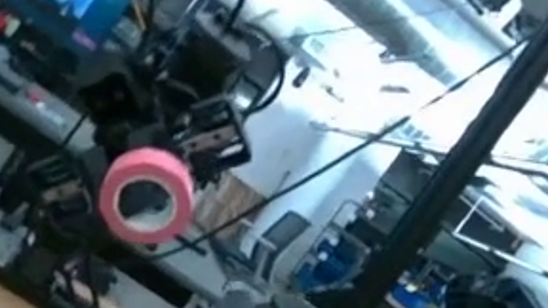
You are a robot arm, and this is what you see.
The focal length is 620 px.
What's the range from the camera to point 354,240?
533.0 cm

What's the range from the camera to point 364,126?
546.6 cm

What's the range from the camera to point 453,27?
501.6 cm

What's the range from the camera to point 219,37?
53.3 cm

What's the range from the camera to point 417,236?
79.7 cm

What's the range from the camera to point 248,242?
499.1 cm

